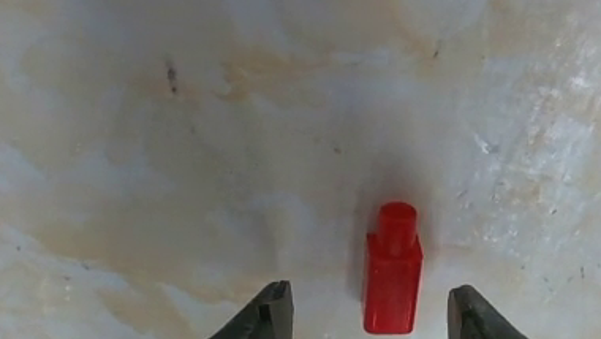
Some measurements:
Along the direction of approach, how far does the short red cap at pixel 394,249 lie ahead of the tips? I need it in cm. ~0.9 cm
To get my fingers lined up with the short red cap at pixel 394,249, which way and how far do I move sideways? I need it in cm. 0.5 cm right
